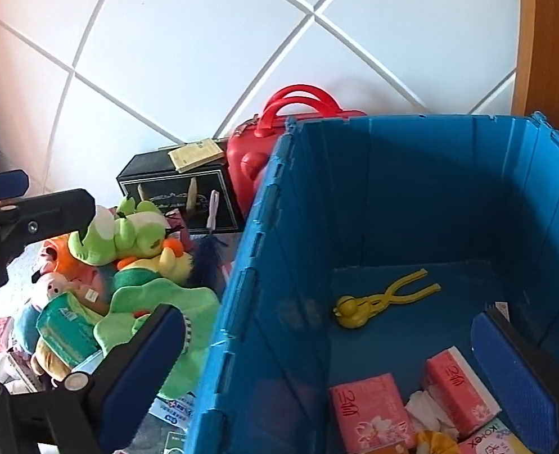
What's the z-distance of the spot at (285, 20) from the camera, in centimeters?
60.7 cm
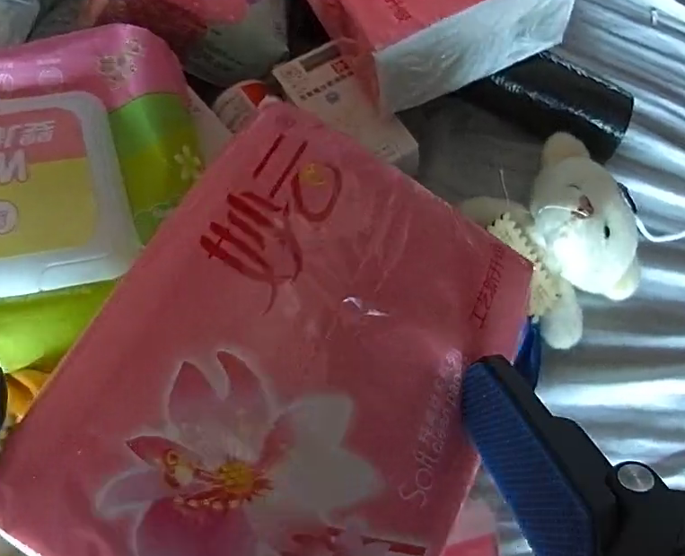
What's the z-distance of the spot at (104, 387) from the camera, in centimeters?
9.0 cm
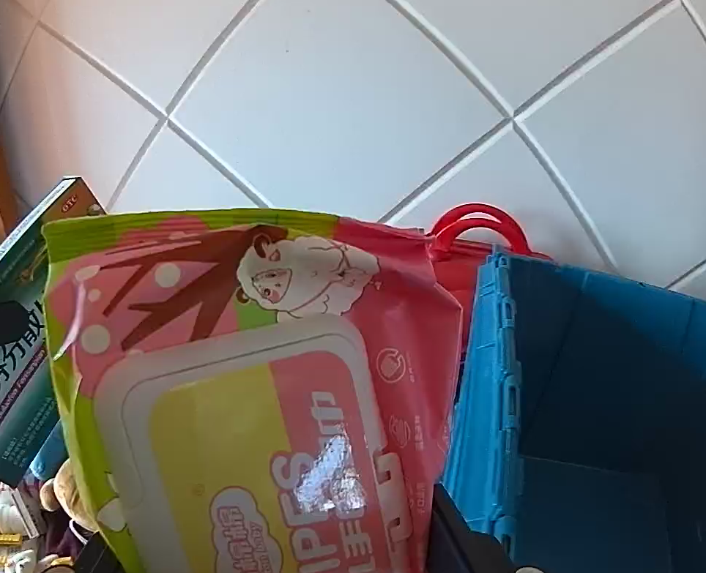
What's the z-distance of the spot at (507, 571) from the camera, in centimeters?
7.2 cm
